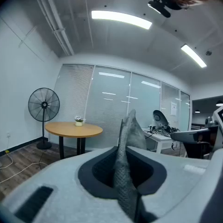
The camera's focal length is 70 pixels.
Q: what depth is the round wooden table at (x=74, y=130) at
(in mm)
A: 950 millimeters.
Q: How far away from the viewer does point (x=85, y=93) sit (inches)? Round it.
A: 71 inches.
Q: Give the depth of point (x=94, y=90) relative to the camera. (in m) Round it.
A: 1.82 meters.
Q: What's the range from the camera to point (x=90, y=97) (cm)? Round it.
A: 181 centimeters.
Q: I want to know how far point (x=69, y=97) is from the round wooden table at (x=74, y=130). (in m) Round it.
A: 1.20 meters.
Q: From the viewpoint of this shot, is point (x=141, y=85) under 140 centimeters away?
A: No.
